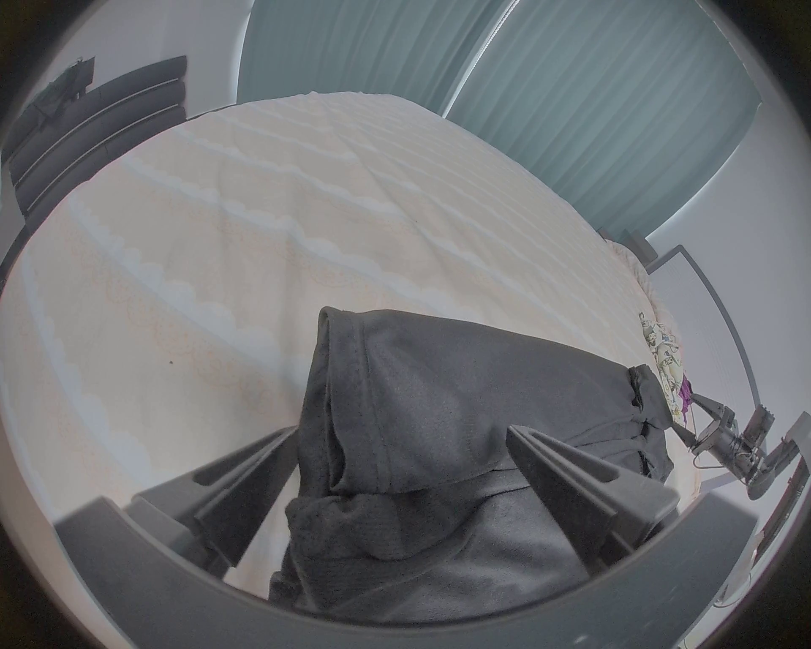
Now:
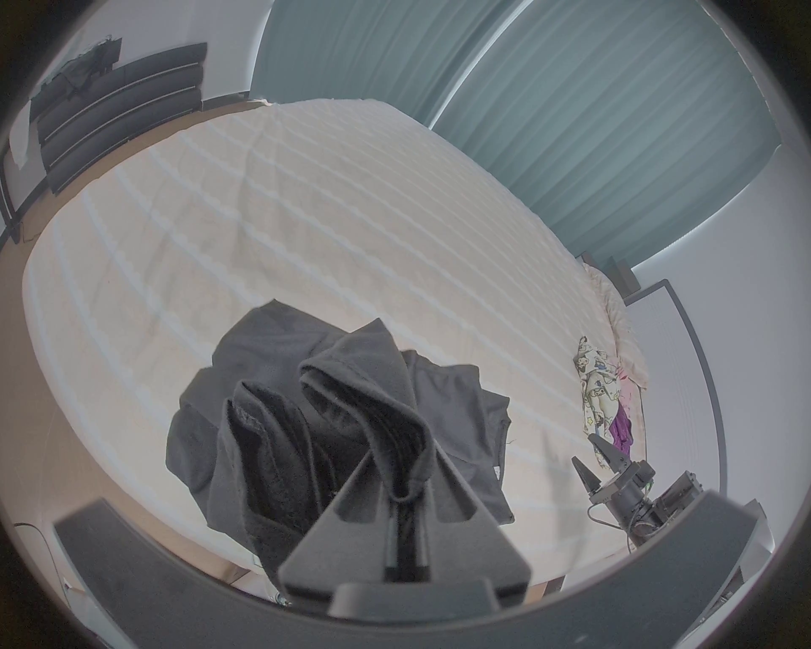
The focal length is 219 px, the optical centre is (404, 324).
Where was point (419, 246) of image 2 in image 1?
[547, 247]
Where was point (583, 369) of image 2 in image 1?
[653, 343]
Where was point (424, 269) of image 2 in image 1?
[564, 271]
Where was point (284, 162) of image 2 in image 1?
[386, 150]
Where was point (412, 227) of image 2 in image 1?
[531, 227]
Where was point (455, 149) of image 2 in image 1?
[482, 141]
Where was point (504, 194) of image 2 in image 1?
[537, 182]
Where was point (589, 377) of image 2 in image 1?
[658, 349]
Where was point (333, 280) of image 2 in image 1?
[535, 296]
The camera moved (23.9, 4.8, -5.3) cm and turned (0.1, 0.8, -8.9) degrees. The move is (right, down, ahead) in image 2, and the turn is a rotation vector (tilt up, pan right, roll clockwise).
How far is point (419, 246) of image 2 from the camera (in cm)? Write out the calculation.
Match in image 1: (547, 247)
Lens distortion: too large to triangulate
Depth ≈ 39.0 cm
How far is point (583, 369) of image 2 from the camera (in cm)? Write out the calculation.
Match in image 1: (653, 343)
Lens distortion: too large to triangulate
Depth ≈ 49.2 cm
